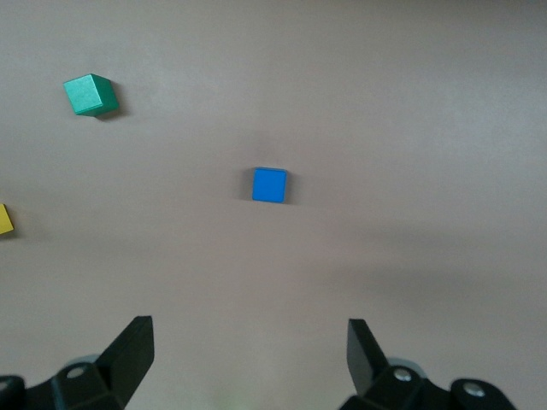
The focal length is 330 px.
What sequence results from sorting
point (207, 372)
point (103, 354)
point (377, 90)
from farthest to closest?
point (207, 372) > point (377, 90) > point (103, 354)

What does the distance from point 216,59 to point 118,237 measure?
35.5 cm

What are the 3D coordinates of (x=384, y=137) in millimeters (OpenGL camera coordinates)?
(178, 114, -543)

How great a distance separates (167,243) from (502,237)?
59.2cm

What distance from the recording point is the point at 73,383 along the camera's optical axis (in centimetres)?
10.0

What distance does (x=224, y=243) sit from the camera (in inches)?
23.22

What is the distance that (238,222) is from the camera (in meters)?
0.58

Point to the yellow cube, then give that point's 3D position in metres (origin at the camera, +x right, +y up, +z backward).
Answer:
[4, 219], at (-0.478, -0.024, -0.577)

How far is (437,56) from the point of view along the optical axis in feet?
1.69

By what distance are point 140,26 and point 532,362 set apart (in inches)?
35.91

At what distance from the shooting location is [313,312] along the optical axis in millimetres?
611

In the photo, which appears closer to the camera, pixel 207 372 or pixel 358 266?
pixel 358 266

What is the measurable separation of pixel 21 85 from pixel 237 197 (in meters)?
0.40

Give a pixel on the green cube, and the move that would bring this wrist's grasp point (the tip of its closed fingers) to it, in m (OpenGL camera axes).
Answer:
(89,94), offset (-0.270, 0.229, -0.330)

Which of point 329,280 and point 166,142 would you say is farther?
point 329,280

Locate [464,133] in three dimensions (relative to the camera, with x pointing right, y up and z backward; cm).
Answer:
(31.0, 11.9, -53.8)

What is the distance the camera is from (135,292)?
61.5 centimetres

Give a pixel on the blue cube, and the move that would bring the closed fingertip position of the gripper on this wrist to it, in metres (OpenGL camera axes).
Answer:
(269, 184), offset (0.002, 0.093, -0.349)

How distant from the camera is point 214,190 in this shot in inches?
22.47

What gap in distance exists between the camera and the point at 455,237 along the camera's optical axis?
0.57m
